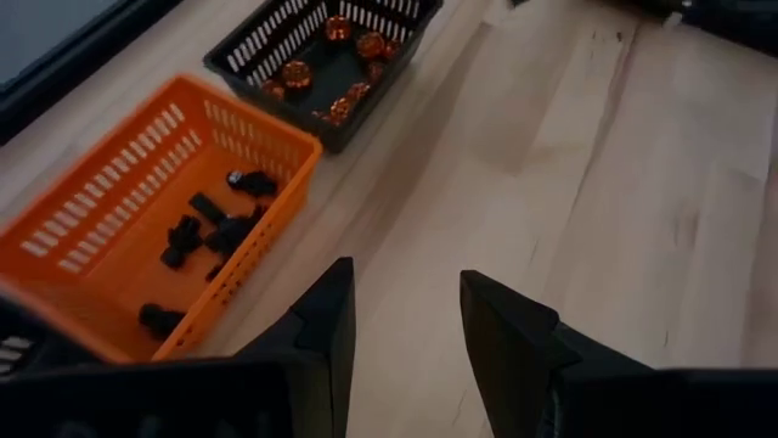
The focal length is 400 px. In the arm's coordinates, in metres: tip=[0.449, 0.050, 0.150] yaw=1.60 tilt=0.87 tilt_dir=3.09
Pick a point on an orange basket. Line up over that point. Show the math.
Orange basket: at (85, 273)
Going straight down, the gripper lands at: (387, 374)
Offset right in the image ≈ -0.189 m
Offset up in the image ≈ 0.056 m
Image right, in the arm's axes = (cos(yaw), sin(yaw)) = (cos(1.60), sin(1.60)) = (-0.029, 1.000)
Image up, in the arm's axes = (-sin(yaw), cos(yaw)) = (-1.000, -0.029)
Move = offset right × image right + offset up × image up = -0.189 × (-0.029, 1.000) + 0.056 × (-1.000, -0.029) = (-0.051, -0.191) m
Target = tip + move = (0.449, 0.050) + (-0.051, -0.191) = (0.398, -0.141) m
Length of the move = √((-0.051)² + (-0.191)²) = 0.198 m
Lined up before the move (within 0.02 m)? 0.198 ≥ 0.02, so no
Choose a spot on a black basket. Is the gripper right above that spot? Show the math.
Black basket: at (280, 35)
Going straight down, the gripper lands at: (387, 374)
Offset right in the image ≈ -0.091 m
Offset up in the image ≈ 0.249 m
Image right, in the arm's axes = (cos(yaw), sin(yaw)) = (cos(1.60), sin(1.60)) = (-0.029, 1.000)
Image up, in the arm's axes = (-sin(yaw), cos(yaw)) = (-1.000, -0.029)
Move = offset right × image right + offset up × image up = -0.091 × (-0.029, 1.000) + 0.249 × (-1.000, -0.029) = (-0.246, -0.098) m
Target = tip + move = (0.449, 0.050) + (-0.246, -0.098) = (0.203, -0.048) m
Length of the move = √((-0.246)² + (-0.098)²) = 0.265 m
Lined up (within 0.02 m)? 0.265 ≥ 0.02, so no
